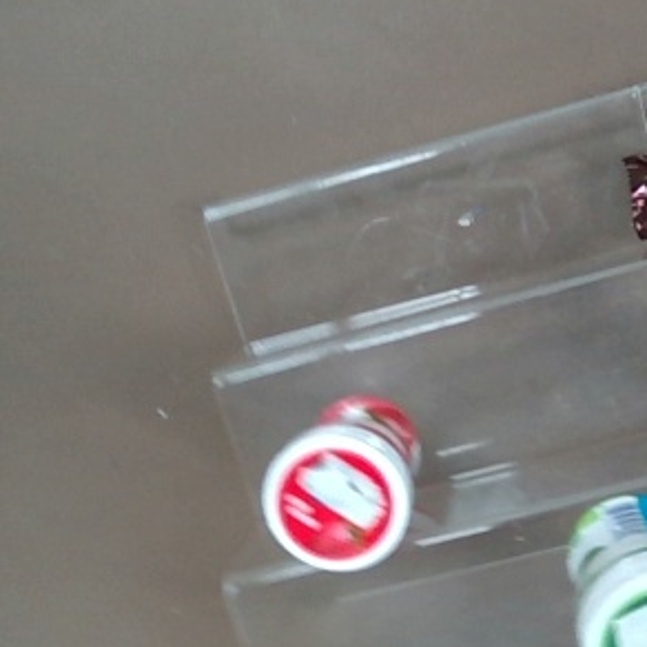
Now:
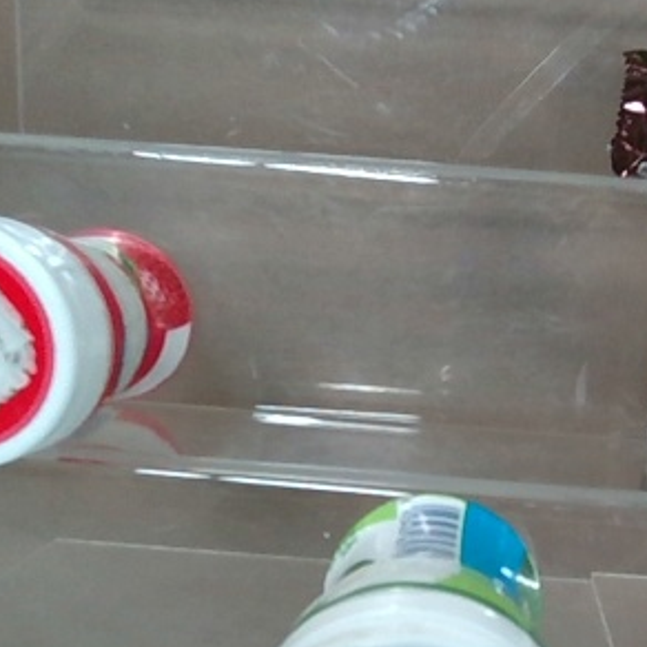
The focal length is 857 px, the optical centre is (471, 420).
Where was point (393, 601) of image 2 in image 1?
[628, 563]
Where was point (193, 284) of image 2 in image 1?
[408, 413]
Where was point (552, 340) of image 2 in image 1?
[640, 369]
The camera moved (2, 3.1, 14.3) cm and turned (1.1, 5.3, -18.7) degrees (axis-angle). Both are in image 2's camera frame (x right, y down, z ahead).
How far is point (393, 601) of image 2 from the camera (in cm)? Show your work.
Match in image 1: (628, 563)
Lens distortion: small
Corrected for the turn = (628, 563) rotated by (-1.1, -5.3, 18.7) degrees = (493, 608)
Disparity in x = 493 − 393 = 100 px
Pixels from centre = 493 − 471 = 22 px
Depth = (focal length × move right − pixels from centre × move ahead) / disparity = (857 × 2 − 22 × 14.3) / 100 = (1714 − 314.6) / 100 = 1399.4 / 100 = 14.0 cm
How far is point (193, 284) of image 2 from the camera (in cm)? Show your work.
Match in image 1: (408, 413)
Lens distortion: small
Corrected for the turn = (408, 413) rotated by (-1.1, -5.3, 18.7) degrees = (332, 396)
Disparity in x = 332 − 193 = 139 px
Pixels from centre = 332 − 471 = -139 px
Depth = (focal length × move right − pixels from centre × move ahead) / disparity = (857 × 2 − (-139) × 14.3) / 139 = (1714 − (-1987.7)) / 139 = 3701.7 / 139 = 26.6 cm
